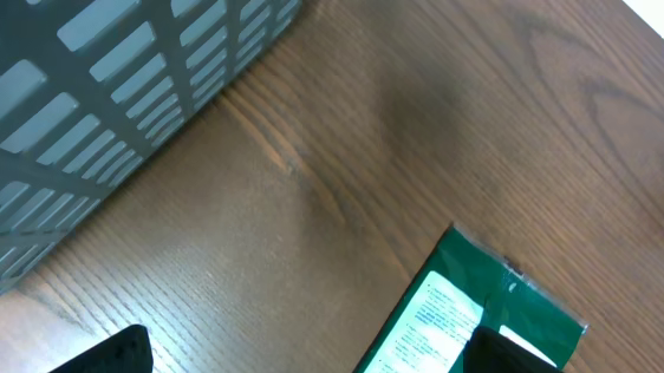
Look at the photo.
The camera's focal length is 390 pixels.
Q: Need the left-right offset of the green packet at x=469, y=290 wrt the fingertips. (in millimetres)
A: Right: 129 millimetres.
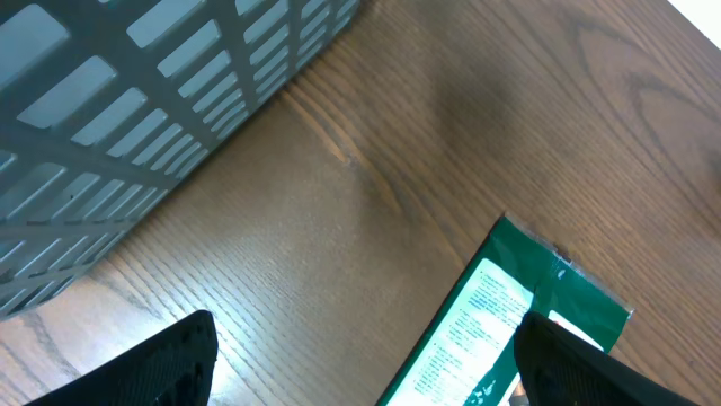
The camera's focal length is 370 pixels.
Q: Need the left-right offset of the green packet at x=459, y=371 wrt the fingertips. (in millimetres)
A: Right: 74 millimetres.
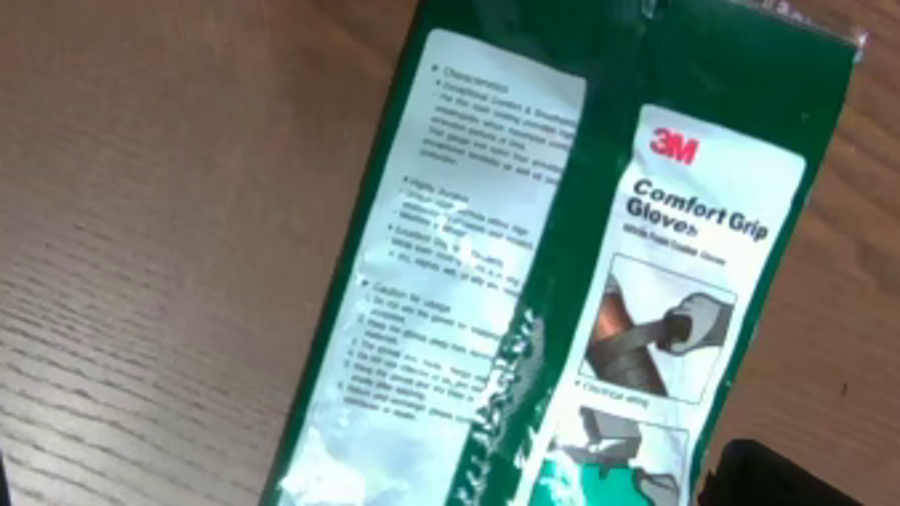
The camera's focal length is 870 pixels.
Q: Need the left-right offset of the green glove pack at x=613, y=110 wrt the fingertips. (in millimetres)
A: Right: 81 millimetres.
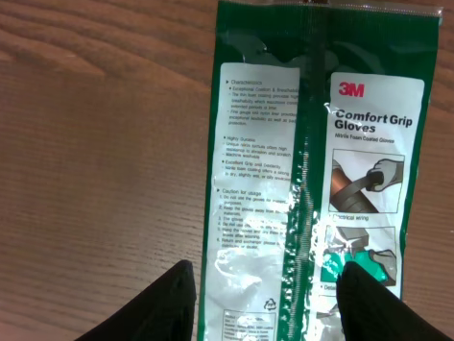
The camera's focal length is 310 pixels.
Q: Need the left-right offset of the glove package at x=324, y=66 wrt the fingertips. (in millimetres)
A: Right: 37 millimetres.
